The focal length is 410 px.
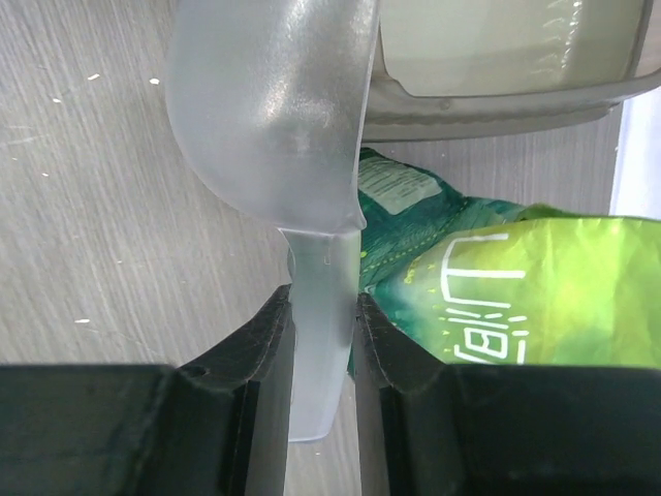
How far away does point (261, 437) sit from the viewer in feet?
0.24

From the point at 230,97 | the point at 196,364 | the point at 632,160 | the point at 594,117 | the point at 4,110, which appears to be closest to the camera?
the point at 196,364

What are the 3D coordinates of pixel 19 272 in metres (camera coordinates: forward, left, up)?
(0.281, 0.220, -0.017)

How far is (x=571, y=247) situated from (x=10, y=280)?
346 mm

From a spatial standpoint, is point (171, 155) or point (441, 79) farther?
point (441, 79)

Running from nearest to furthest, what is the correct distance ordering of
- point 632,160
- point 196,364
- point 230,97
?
point 196,364, point 230,97, point 632,160

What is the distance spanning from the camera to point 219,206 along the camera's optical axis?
1.062 ft

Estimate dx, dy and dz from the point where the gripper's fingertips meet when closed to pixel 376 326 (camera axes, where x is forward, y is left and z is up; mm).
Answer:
(-45, -14, -2)

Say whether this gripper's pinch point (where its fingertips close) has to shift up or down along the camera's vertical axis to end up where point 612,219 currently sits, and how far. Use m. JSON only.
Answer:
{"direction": "up", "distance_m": 0.029}

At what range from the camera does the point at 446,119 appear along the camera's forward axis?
281 millimetres

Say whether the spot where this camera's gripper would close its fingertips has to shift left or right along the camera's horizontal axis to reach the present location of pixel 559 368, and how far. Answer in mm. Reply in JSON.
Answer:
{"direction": "right", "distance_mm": 22}

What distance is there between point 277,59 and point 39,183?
25.1cm

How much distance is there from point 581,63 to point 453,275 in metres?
0.34

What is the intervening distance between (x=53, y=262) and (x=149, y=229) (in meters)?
0.07

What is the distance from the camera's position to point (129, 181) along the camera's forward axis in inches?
11.53

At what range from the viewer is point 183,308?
13.24 inches

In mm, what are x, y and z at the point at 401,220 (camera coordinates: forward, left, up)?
(266, -45, 18)

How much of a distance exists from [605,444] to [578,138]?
530mm

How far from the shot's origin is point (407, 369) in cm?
7.6

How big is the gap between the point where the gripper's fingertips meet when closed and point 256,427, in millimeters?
82

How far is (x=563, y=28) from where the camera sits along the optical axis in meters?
0.40

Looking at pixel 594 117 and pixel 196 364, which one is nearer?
pixel 196 364

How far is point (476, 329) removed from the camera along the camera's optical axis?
8.82 inches

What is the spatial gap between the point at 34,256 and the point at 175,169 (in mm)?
114

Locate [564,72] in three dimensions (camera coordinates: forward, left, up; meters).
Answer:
(0.413, -0.240, 0.180)

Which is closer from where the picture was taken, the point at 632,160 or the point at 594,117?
the point at 594,117

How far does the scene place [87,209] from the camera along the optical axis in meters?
0.29
